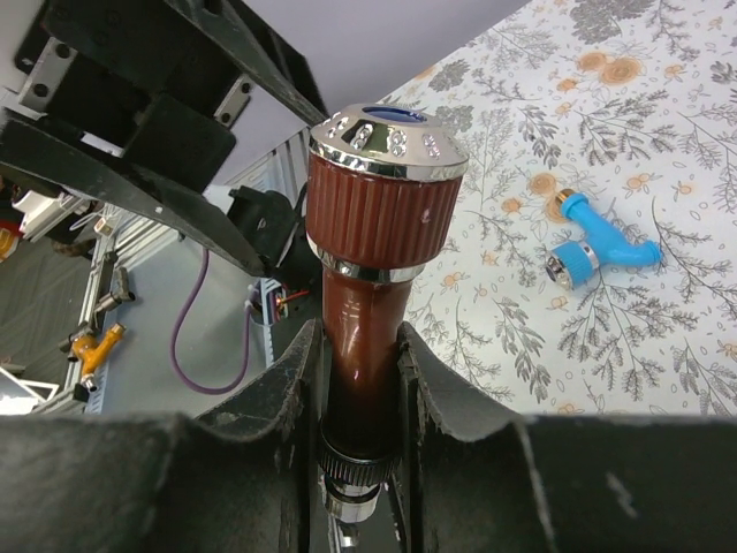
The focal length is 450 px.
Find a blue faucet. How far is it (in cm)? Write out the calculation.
Position in the image: (571, 264)
Endpoints: (567, 288), (611, 223)
Size in the image = √((611 - 567)² + (288 - 223)²) = 78 px
Physical size ≈ 7.1 cm
Depth = focal length × physical size / size in the image = 450 × 7.1 / 78 = 41.0 cm
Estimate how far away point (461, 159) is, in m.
0.101
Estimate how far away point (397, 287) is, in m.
0.114
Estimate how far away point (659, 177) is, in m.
0.421
